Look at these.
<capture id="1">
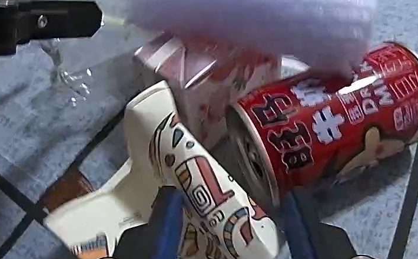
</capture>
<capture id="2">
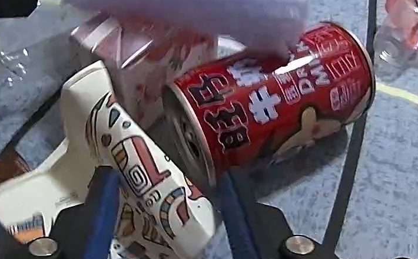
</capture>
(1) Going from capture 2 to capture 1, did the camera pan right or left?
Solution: left
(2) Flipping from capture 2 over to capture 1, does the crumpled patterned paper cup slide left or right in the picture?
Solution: right
